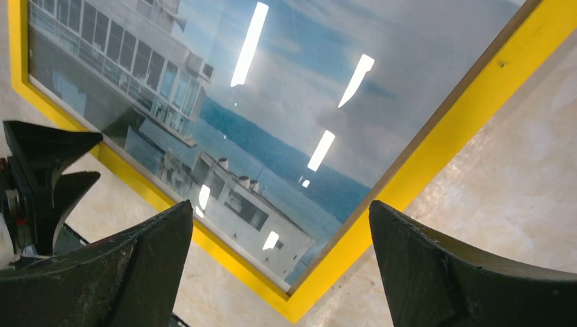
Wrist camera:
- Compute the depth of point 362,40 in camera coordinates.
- 19.8 centimeters
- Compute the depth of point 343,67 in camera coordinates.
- 20.8 centimeters
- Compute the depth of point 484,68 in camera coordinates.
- 17.2 centimeters
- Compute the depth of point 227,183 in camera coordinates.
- 28.3 centimeters
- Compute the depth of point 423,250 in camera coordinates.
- 9.0 centimeters
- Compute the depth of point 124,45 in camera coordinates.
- 27.9 centimeters
